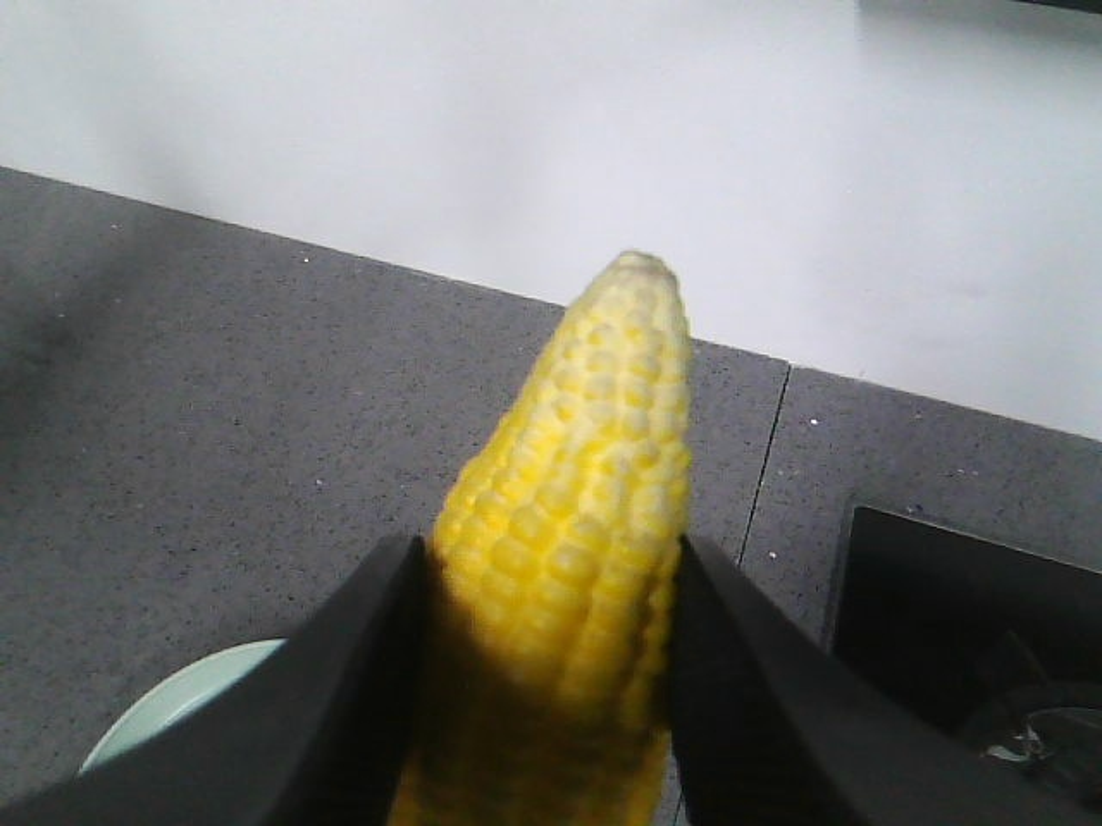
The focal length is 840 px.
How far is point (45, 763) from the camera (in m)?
0.463
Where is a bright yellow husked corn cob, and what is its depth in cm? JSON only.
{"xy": [553, 549], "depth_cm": 10.5}
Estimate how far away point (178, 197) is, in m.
0.738
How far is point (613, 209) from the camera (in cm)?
57.1
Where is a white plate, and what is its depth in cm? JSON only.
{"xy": [200, 680], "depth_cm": 46.9}
